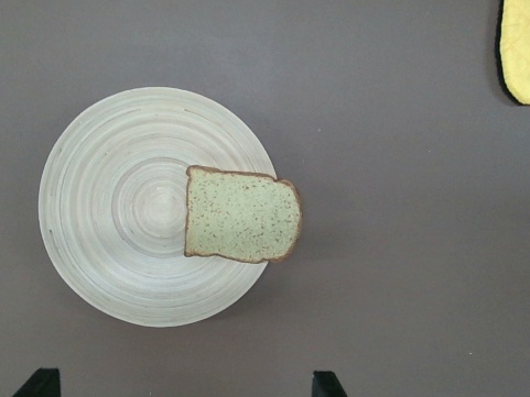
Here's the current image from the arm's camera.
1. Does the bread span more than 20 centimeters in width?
no
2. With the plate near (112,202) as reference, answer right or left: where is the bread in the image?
right
